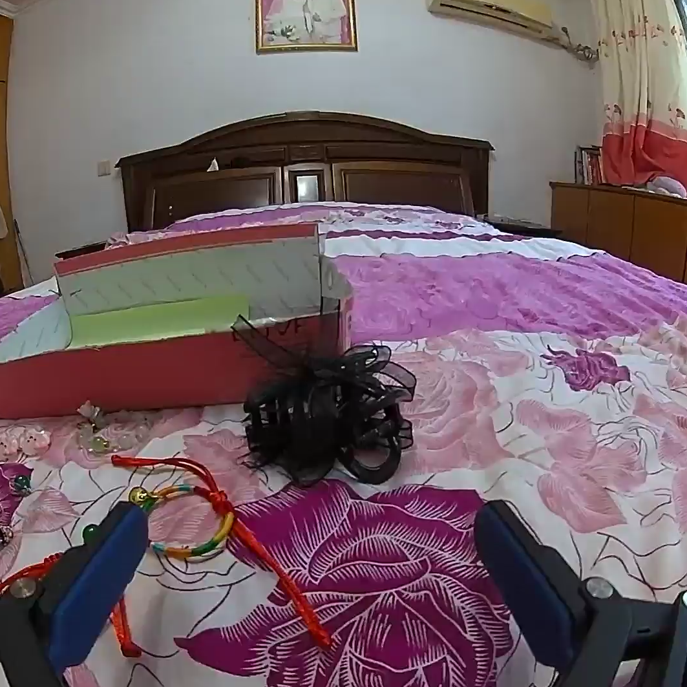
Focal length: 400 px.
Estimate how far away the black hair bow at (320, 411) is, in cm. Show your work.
True size ≈ 7.7 cm
Opposite edges: (247, 397), (412, 429)
Size in the image = sqrt((412 - 247)^2 + (429 - 397)^2) = 168 px
Depth = focal length * true size / size in the image = 400 * 7.7 / 168 = 18.3 cm
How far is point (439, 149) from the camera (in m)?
1.722
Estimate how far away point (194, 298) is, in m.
0.355
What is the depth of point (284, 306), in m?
0.362
